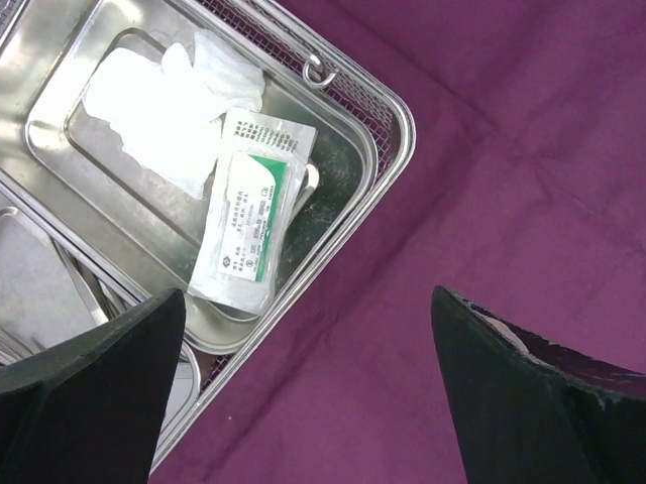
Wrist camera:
Q1. Could you estimate how far the point at (515, 167) is from the camera? Round it.
A1. roughly 27cm

Q2. What's the camera's distance to the point at (556, 270)? Round it.
A2. roughly 27cm

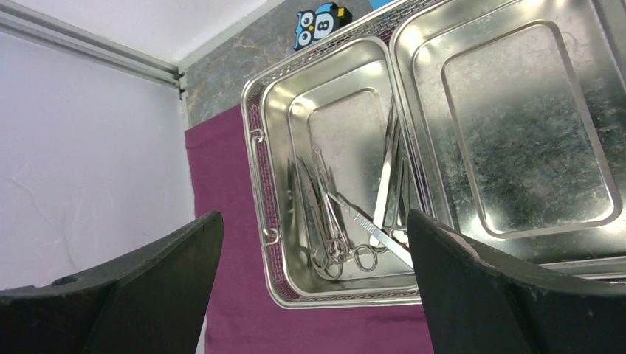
Q3. Could you estimate how far the point at (227, 323) is from the camera? Round it.
A3. roughly 45cm

Q4. What's the camera's distance to the point at (484, 135)? Round it.
A4. roughly 28cm

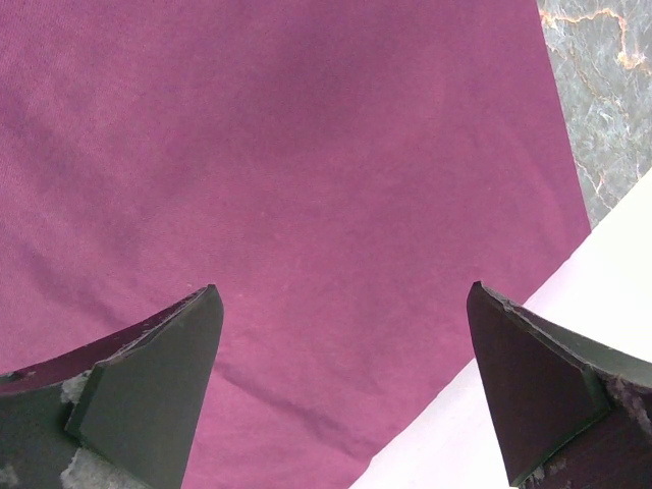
Q5. Could you estimate how far the point at (263, 280) is from the camera? Round it.
A5. roughly 27cm

Q6. What's the camera's distance to the point at (31, 286)? Round it.
A6. roughly 22cm

